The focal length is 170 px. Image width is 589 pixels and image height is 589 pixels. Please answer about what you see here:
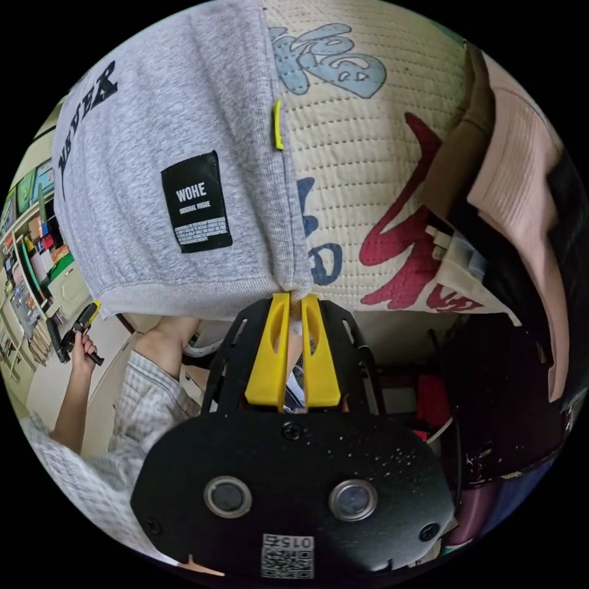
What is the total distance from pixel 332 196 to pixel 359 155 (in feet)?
0.106

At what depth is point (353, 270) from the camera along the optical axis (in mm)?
134

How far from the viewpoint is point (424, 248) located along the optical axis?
10.9 centimetres

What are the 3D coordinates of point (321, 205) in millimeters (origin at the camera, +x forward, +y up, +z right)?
(103, 62, 17)

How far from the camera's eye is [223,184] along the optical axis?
0.098 metres

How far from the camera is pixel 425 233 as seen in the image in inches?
3.98

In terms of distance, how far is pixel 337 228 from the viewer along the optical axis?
113 mm

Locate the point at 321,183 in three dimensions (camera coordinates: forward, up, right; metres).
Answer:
(0.093, 0.073, 0.017)

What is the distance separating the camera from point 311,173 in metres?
0.090

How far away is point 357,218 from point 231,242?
0.096 metres

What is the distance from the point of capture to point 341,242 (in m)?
0.119

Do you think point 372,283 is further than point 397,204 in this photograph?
Yes

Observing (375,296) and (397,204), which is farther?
(375,296)

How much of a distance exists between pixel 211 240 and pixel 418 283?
0.184 m

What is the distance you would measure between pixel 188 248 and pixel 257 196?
8.1 cm

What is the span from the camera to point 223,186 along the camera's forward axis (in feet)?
0.325

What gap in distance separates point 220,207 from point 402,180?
127 mm

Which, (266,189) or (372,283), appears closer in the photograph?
(266,189)

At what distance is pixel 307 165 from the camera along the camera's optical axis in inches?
3.42

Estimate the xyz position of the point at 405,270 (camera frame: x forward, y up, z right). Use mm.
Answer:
(126, 23, 93)

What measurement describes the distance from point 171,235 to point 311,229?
4.86 inches
